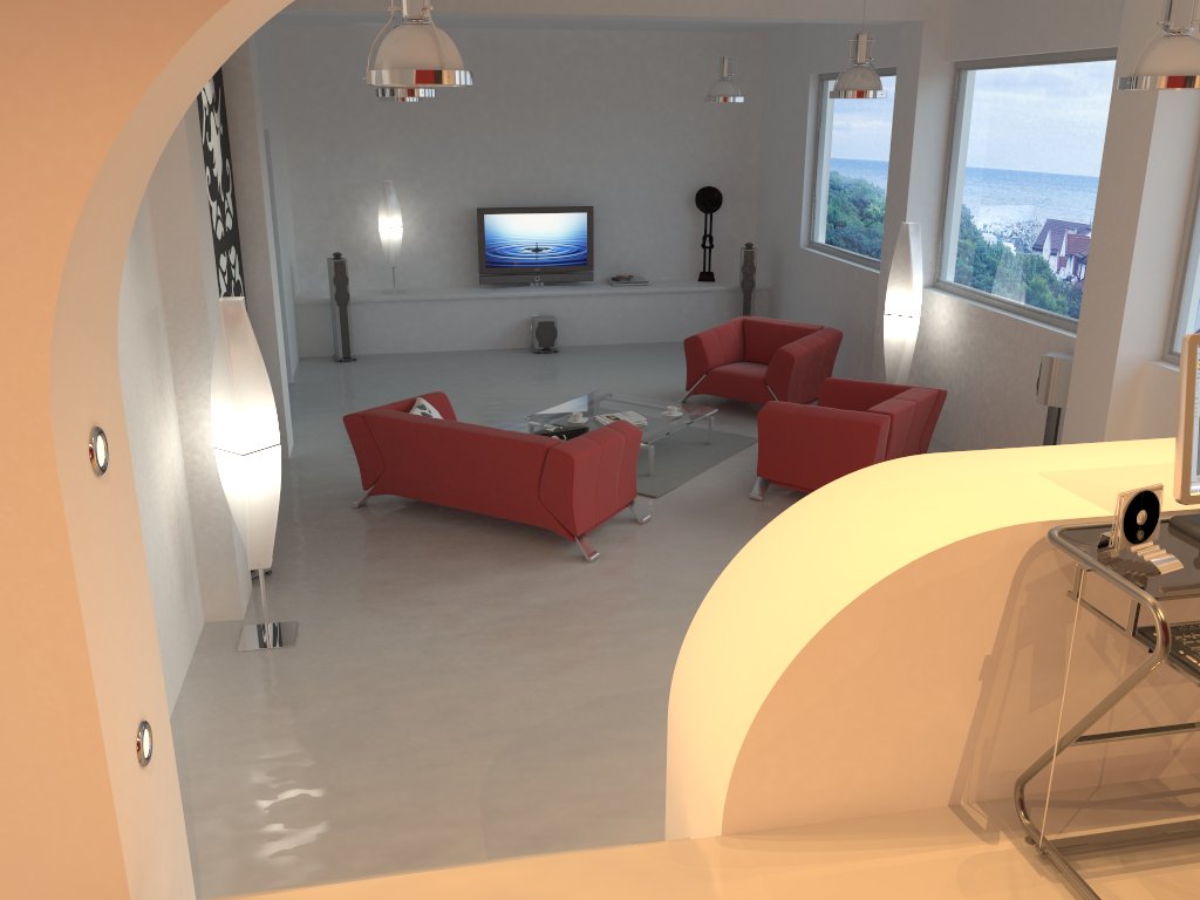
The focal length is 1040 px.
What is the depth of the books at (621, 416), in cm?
818.7
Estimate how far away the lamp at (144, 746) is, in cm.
236.3
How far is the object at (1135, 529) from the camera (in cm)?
214.9
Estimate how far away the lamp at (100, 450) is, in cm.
214.7
